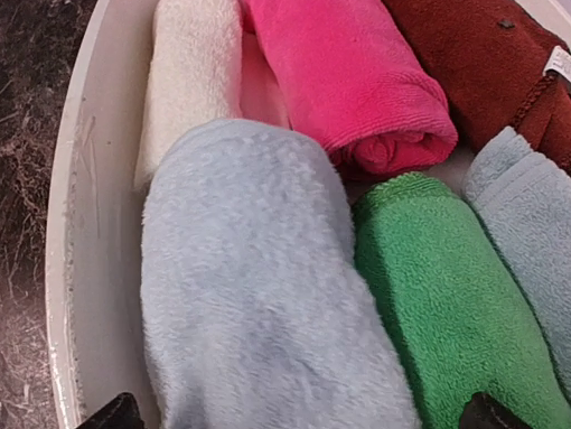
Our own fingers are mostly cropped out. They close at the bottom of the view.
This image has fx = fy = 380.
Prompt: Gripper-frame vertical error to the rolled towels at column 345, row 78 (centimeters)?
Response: Go 8 centimeters up.

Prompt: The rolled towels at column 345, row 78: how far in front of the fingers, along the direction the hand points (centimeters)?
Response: The rolled towels at column 345, row 78 is 10 centimeters ahead.

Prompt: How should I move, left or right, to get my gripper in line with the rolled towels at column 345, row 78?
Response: Going by the photo, right.

